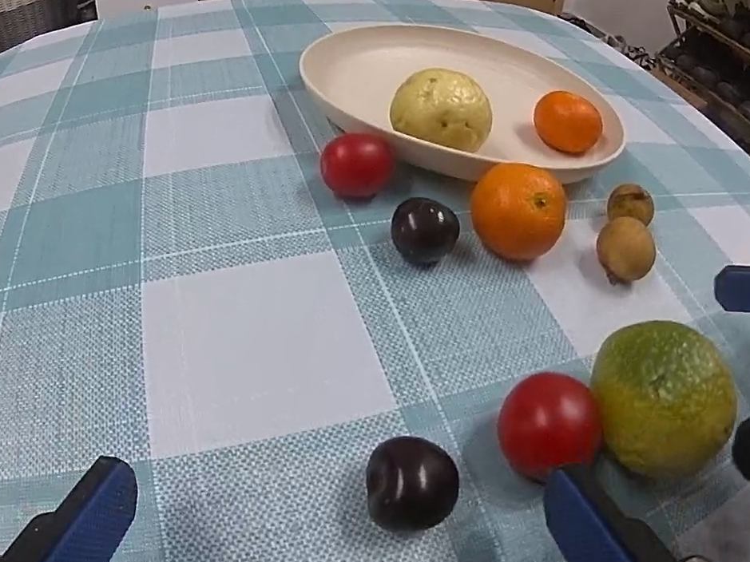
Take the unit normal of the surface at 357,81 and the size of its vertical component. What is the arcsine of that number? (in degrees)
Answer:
79
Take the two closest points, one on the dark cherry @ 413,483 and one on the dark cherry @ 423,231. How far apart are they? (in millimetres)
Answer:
80
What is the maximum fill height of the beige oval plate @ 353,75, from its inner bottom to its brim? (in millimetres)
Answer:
25
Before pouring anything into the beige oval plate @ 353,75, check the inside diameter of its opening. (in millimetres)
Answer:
192
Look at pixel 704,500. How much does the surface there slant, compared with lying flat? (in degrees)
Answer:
0
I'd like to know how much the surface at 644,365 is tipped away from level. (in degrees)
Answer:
43
